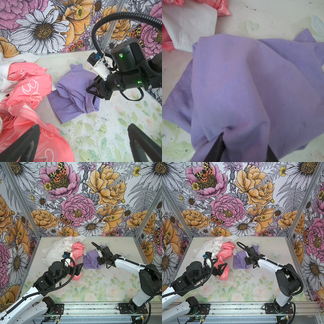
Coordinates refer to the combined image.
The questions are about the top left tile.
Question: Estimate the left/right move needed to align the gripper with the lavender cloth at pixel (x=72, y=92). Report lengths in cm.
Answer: About 4.2 centimetres left.

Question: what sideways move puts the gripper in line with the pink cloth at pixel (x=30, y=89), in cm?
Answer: From here, 13.9 centimetres left.

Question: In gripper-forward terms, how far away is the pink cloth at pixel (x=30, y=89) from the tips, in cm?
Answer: 14.2 centimetres along the approach axis.

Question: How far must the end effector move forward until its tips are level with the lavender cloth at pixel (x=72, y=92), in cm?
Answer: About 24.1 centimetres, forward only.

